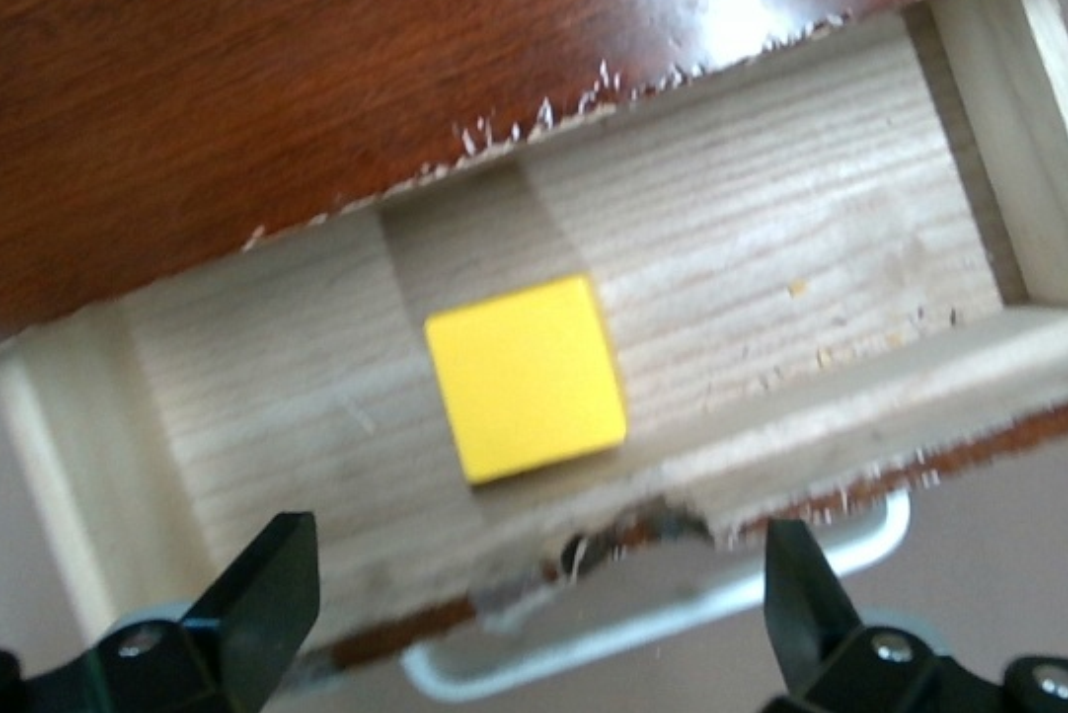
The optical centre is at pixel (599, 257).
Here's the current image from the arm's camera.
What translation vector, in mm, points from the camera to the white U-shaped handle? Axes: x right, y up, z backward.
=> (-48, -131, -239)
